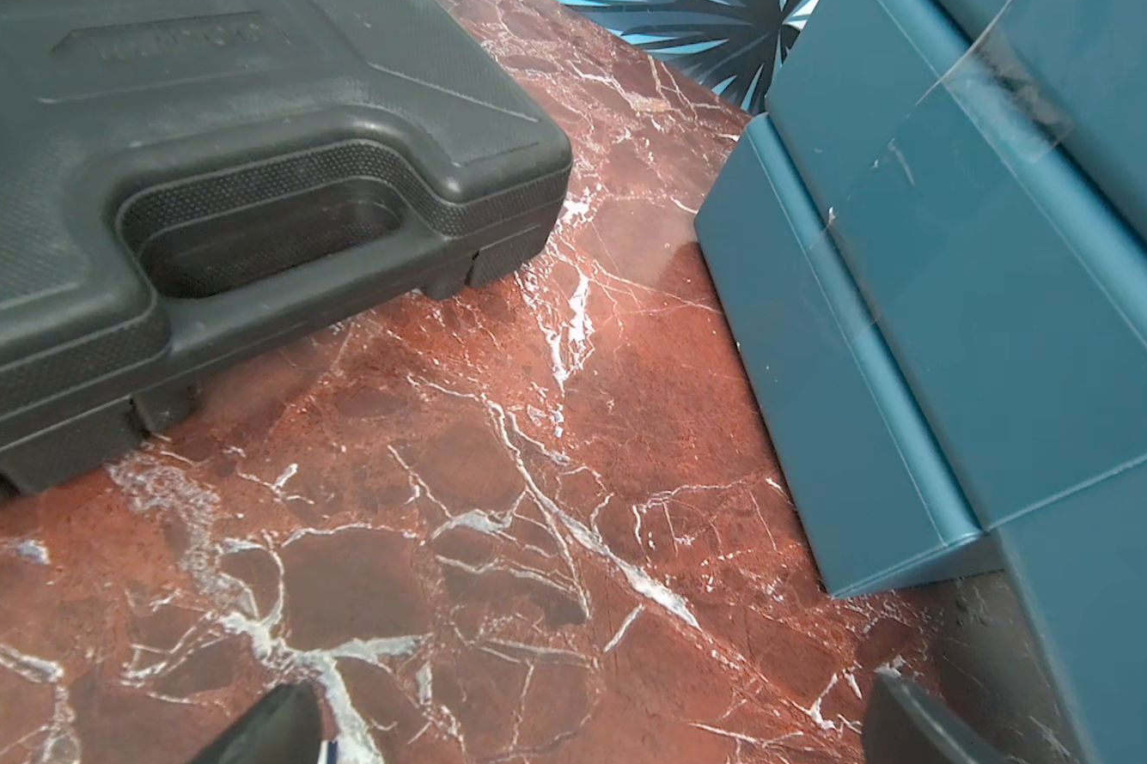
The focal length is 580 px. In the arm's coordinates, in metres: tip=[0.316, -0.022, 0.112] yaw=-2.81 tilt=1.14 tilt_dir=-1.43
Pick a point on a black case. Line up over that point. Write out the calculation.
Black case: pixel (142, 131)
Where the gripper would land: (464, 761)
Error right in the image ≈ -0.127 m
Error up in the image ≈ 0.142 m
Image right, in the arm's axes = (cos(yaw), sin(yaw)) = (cos(-2.81), sin(-2.81)) = (-0.946, -0.326)
Image up, in the arm's axes = (-sin(yaw), cos(yaw)) = (0.326, -0.946)
Move = error right × image right + error up × image up = -0.127 × (-0.946, -0.326) + 0.142 × (0.326, -0.946) = (0.166, -0.093) m
New position = tip + move = (0.316, -0.022) + (0.166, -0.093) = (0.482, -0.115) m
Distance to move = √(0.166² + (-0.093)²) = 0.190 m
Already lined up (within 0.02 m)? 0.190 ≥ 0.02, so no
